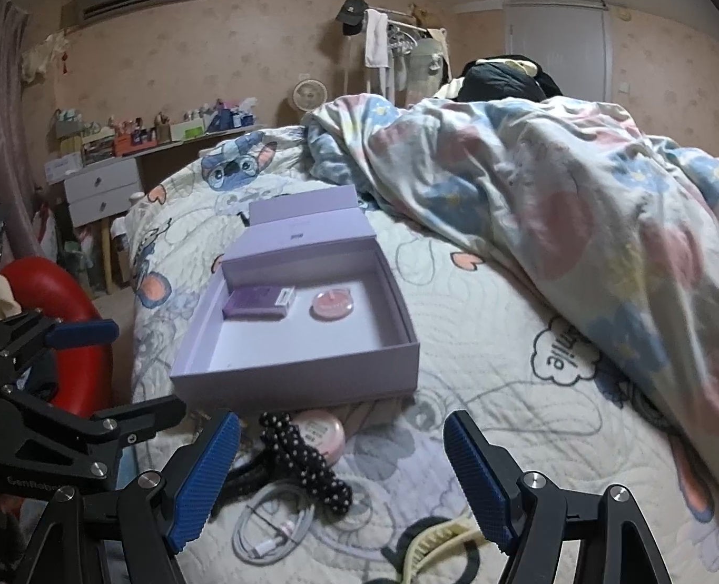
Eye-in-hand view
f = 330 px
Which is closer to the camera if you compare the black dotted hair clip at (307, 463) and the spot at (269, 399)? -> The black dotted hair clip at (307, 463).
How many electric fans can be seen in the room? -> There is one electric fan.
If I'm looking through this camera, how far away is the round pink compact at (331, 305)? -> 39.2 cm.
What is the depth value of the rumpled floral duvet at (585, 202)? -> 32.4 cm.
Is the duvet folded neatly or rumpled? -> The duvet is rumpled and piled loosely on the bed.
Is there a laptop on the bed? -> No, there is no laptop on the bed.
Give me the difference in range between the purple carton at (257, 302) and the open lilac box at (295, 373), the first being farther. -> 14.6 cm.
